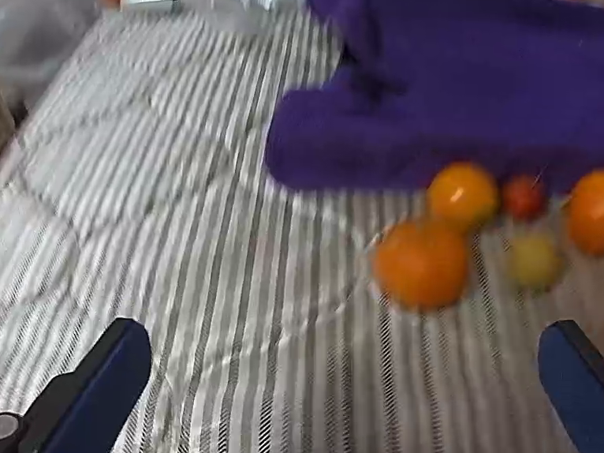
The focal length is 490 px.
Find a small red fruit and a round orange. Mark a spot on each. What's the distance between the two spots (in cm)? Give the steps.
Small red fruit: pixel (520, 192), depth ≈ 23.9 cm
Round orange: pixel (420, 257), depth ≈ 19.6 cm
Gap in the image plane ≈ 6.5 cm
Depth gap = 23.9 - 19.6 = 4.3 cm
Total distance = √(gap in the image plane² + depth gap²) = √(6.5² + 4.3²) = 7.8 cm
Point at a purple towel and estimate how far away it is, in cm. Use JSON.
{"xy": [512, 82], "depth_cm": 33.0}
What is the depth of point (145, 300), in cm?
21.0
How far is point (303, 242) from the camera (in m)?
0.236
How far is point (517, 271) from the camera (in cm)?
20.8
